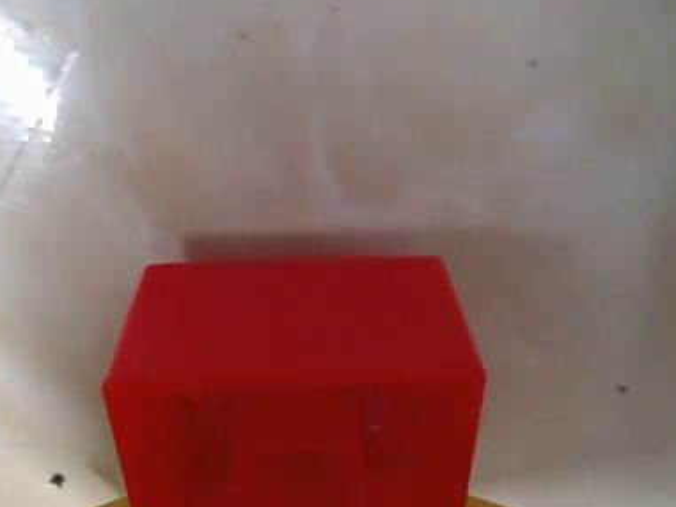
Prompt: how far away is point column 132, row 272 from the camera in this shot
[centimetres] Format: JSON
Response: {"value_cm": 7.9}

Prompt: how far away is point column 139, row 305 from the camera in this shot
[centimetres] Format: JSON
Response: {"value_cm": 6.8}

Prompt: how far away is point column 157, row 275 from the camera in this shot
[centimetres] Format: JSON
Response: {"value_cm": 7.2}

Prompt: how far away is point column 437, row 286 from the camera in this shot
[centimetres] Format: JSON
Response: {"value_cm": 7.1}

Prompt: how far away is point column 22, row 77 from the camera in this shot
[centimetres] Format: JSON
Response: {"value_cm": 6.7}

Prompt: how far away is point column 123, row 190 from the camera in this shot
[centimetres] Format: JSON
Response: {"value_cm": 7.4}

